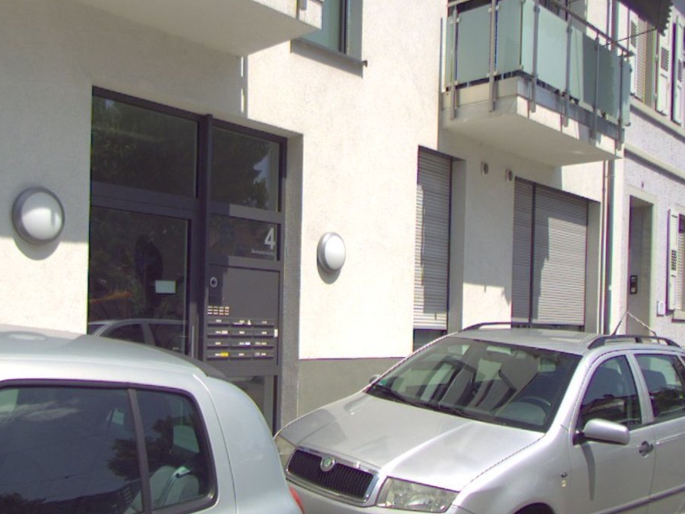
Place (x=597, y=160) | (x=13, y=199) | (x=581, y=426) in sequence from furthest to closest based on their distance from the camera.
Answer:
(x=597, y=160) → (x=13, y=199) → (x=581, y=426)

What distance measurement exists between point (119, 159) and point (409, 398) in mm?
6852

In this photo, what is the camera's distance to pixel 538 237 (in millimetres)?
11857

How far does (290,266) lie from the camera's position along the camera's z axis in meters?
7.64

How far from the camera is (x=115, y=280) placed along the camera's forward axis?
10.6m

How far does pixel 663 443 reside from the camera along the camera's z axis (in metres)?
5.18

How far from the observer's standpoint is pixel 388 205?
869 centimetres

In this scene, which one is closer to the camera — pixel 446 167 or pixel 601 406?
pixel 601 406

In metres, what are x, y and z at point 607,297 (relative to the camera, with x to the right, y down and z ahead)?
(4.21, 0.68, 13.19)

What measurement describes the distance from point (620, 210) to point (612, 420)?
32.1 feet

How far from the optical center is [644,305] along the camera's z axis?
1534 cm

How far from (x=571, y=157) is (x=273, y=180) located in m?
5.49

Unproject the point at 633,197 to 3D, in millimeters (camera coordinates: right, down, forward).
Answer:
(5223, -990, 15125)

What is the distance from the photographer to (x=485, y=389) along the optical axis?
20.3ft

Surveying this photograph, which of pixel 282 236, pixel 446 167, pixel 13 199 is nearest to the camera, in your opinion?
pixel 13 199

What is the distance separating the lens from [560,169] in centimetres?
1200

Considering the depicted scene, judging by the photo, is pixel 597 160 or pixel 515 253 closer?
pixel 515 253

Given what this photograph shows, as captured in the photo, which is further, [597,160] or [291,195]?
[597,160]

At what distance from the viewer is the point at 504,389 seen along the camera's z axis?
241 inches

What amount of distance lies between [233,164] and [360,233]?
1.96m

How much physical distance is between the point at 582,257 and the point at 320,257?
6.59 m

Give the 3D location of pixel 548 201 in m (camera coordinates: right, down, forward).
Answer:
(3.01, -0.76, 12.16)

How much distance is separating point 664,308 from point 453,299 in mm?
7237
